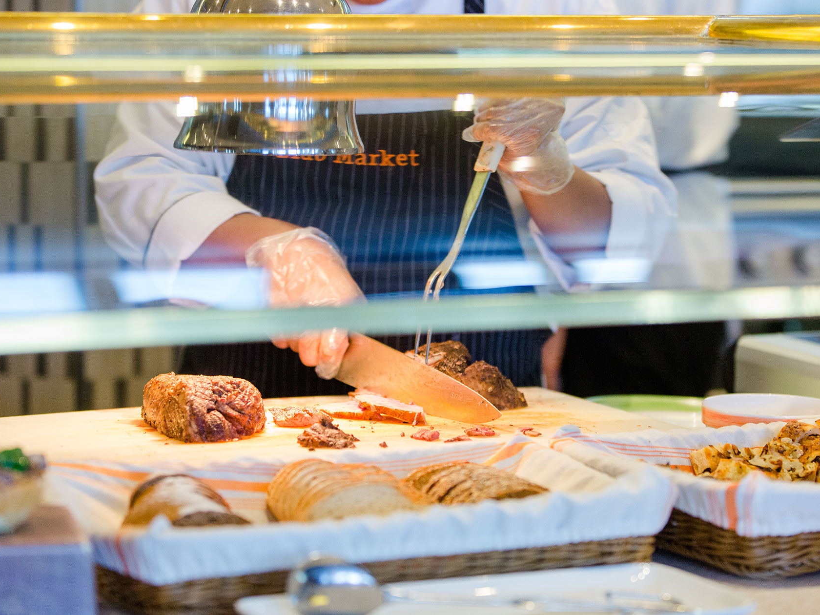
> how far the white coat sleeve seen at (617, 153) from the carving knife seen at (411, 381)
1.4 feet.
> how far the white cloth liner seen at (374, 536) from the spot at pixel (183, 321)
0.9 feet.
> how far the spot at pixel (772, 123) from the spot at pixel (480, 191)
1.2 feet.
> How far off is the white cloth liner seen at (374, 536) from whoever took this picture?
4.6 feet.
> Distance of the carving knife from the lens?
6.8 feet.
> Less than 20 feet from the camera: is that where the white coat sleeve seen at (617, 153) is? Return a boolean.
True
